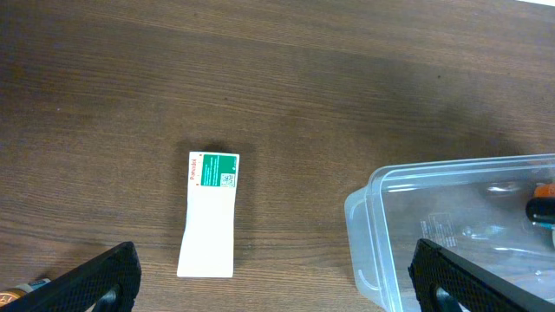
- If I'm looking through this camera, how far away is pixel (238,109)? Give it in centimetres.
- 34.1 cm.
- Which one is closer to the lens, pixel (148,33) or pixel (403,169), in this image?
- Pixel (403,169).
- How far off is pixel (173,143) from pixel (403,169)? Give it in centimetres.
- 24.1 cm.
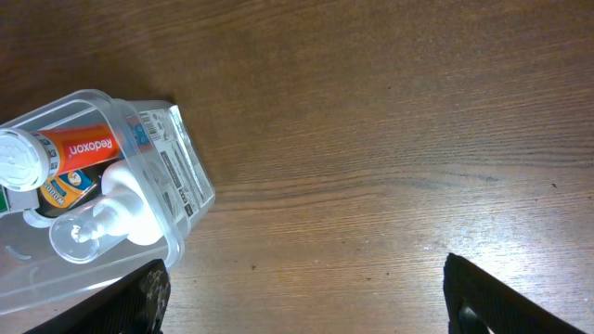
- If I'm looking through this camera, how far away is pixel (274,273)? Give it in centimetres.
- 32.0 cm.
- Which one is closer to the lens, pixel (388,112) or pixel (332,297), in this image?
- Pixel (388,112).
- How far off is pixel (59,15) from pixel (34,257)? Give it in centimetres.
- 28.3 cm.
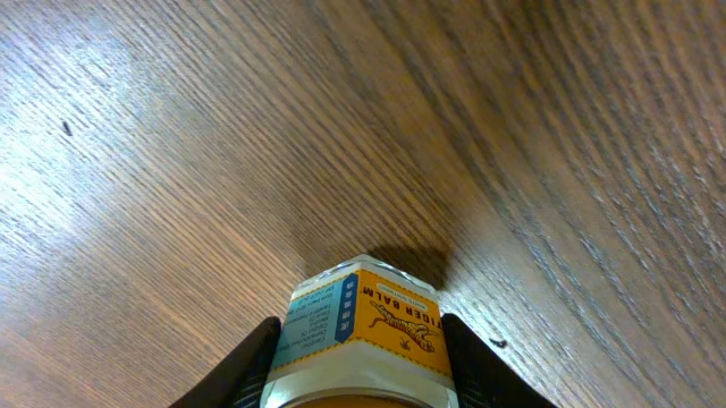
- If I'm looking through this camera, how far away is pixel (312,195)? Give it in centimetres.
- 9.5 cm.
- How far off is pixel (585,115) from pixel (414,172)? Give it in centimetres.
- 3.8 cm.
